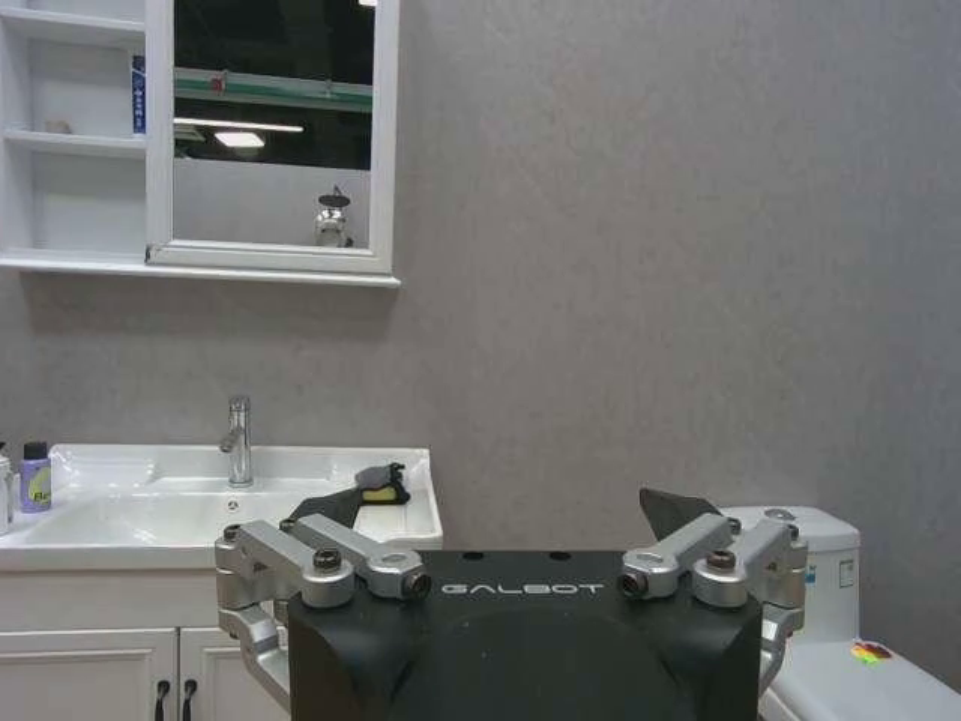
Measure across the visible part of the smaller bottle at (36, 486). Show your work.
True span ~ 12.2 cm
Opposite edges: (36, 442), (36, 511)
Span in pixels = 511 - 442 = 69 px
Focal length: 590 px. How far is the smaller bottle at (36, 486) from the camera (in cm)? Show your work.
Depth = focal length * true span / span in pixels = 590 * 12.2 / 69 = 104.3 cm
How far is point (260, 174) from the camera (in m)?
1.171
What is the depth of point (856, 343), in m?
1.466
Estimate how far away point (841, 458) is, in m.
1.495
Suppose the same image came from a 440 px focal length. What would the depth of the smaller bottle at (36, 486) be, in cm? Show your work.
Depth = focal length * true span / span in pixels = 440 * 12.2 / 69 = 77.8 cm
